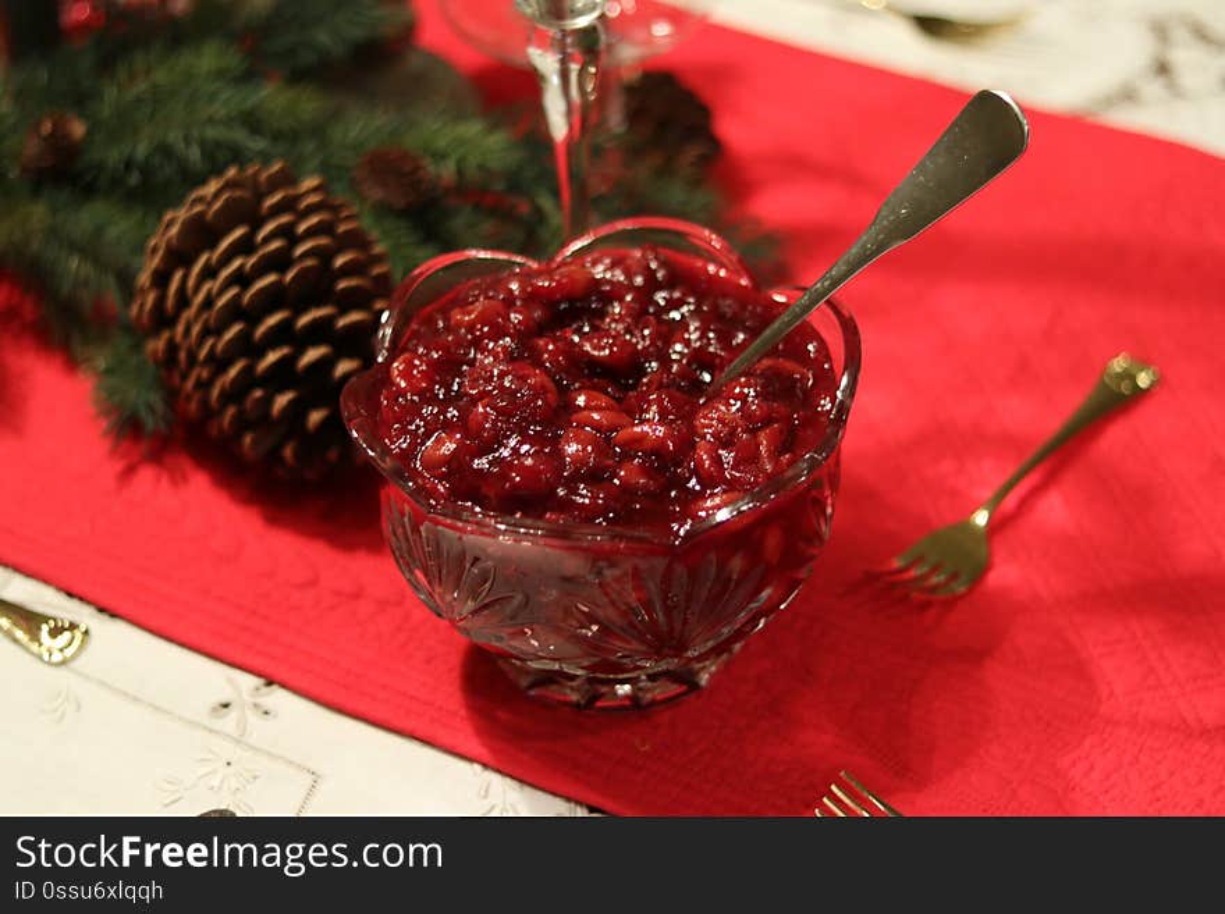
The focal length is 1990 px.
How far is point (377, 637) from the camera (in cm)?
60.0
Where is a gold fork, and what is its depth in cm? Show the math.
Pixel: (968, 539)
Endpoints: (906, 591), (1143, 363)
Apparent size = sqrt((1143 - 906)^2 + (591 - 363)^2) = 329 px
True size: about 10.2 cm
Depth = focal length * true size / apparent size = 1990 * 10.2 / 329 = 61.7 cm
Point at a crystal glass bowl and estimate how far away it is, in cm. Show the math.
Pixel: (604, 573)
Endpoints: (354, 436), (805, 578)
Apparent size = sqrt((805 - 354)^2 + (578 - 436)^2) = 473 px
True size: about 12.9 cm
Depth = focal length * true size / apparent size = 1990 * 12.9 / 473 = 54.3 cm
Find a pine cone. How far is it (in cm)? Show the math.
Pixel: (262, 313)
Endpoints: (245, 169), (287, 475)
Apparent size = sqrt((287 - 245)^2 + (475 - 169)^2) = 309 px
True size: about 9.7 cm
Depth = focal length * true size / apparent size = 1990 * 9.7 / 309 = 62.5 cm
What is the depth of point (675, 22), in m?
0.80
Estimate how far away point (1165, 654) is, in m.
0.59
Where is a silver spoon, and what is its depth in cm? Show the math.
Pixel: (912, 205)
Endpoints: (706, 394), (1018, 107)
Apparent size = sqrt((1018 - 706)^2 + (394 - 107)^2) = 424 px
True size: about 11.3 cm
Depth = focal length * true size / apparent size = 1990 * 11.3 / 424 = 53.0 cm
